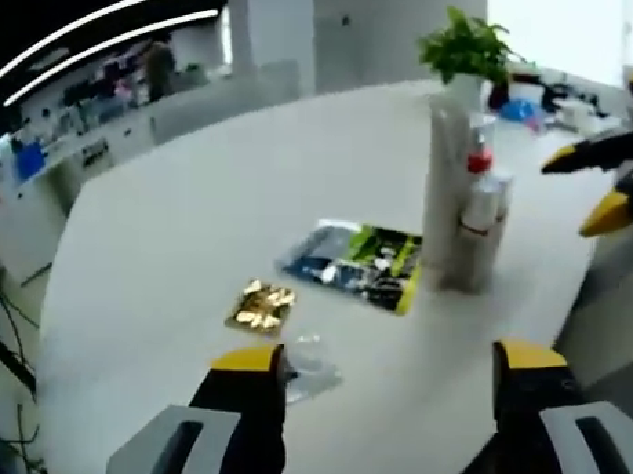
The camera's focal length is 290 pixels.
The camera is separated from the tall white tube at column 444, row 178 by 20.6cm.
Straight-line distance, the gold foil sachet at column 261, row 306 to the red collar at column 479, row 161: 25.8cm.
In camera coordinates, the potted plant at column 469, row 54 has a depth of 70.2cm.
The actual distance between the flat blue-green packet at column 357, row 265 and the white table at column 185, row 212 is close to 33.6cm.
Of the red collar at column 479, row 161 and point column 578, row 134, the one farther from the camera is point column 578, row 134.
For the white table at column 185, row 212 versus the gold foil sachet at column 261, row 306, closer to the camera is the gold foil sachet.
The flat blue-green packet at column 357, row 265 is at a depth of 32.7cm.
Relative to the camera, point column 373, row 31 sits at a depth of 240.6cm.
